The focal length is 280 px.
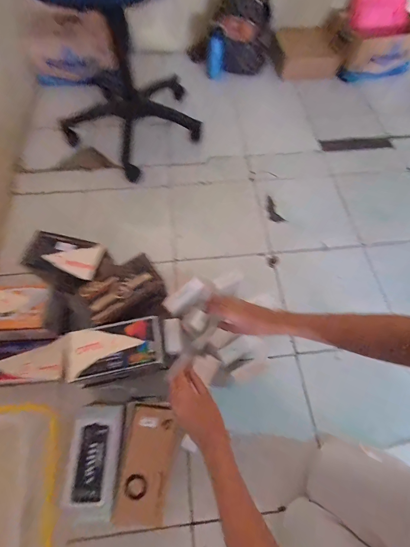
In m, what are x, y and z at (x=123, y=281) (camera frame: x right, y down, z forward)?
(-0.176, 0.015, 0.603)

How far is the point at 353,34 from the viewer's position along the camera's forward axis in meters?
1.071

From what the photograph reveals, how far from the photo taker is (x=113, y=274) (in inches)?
23.97

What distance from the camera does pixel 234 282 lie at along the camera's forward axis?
2.649 ft

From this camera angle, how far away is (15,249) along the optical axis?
2.680 feet

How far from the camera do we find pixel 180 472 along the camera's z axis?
24.39 inches

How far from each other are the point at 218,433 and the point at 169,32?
145.0 centimetres

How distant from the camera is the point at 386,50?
1.244 metres

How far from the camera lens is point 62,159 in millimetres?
986

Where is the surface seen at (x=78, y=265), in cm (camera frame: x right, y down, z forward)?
(-27.8, -1.9, 60.6)

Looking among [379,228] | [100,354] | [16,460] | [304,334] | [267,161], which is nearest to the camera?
[304,334]

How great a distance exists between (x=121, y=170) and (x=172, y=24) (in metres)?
0.718

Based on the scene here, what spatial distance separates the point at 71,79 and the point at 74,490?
4.338ft

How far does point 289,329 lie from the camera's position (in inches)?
18.02

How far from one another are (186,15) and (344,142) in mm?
801

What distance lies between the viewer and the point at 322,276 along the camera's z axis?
2.797ft

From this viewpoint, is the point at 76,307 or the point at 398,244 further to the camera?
the point at 398,244

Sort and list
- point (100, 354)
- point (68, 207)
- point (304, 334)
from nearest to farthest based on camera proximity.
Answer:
point (304, 334) → point (100, 354) → point (68, 207)

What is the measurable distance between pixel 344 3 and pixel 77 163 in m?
1.189

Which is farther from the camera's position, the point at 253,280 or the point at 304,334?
the point at 253,280

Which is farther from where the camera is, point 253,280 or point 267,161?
point 267,161

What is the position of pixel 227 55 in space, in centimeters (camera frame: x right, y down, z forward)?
(9.3, -93.5, 112.5)

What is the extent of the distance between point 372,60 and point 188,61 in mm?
836
